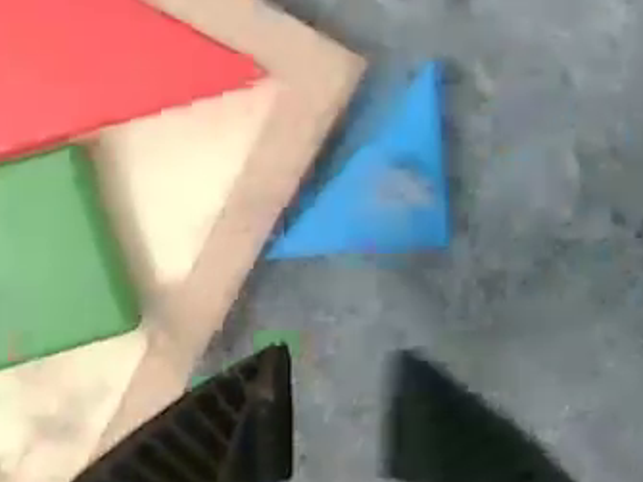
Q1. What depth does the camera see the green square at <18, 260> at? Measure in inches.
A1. 6.1

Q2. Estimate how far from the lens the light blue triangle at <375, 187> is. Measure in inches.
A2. 6.3

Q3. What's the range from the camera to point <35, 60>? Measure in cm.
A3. 14.9

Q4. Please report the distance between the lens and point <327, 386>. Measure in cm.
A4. 17.6

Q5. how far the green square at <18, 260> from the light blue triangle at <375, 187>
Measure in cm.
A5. 6.5

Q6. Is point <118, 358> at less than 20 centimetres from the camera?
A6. yes

